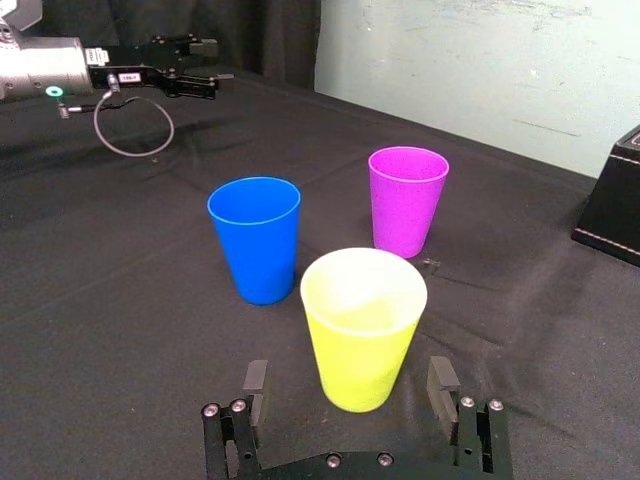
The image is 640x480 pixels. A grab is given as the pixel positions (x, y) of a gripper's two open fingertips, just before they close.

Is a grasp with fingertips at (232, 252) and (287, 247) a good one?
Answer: No

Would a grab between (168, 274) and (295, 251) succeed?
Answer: No

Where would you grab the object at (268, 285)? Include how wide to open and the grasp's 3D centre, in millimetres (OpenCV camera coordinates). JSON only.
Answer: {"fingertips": [[197, 260], [323, 243]], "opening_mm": 87, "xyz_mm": [-43, 4, 273]}

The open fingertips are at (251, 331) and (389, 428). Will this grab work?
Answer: No

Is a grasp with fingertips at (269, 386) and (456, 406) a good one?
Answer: No

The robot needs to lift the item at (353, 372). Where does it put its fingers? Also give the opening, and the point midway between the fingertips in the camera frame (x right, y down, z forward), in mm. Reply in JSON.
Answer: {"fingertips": [[285, 319], [439, 333]], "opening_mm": 84, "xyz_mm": [21, 44, 217]}

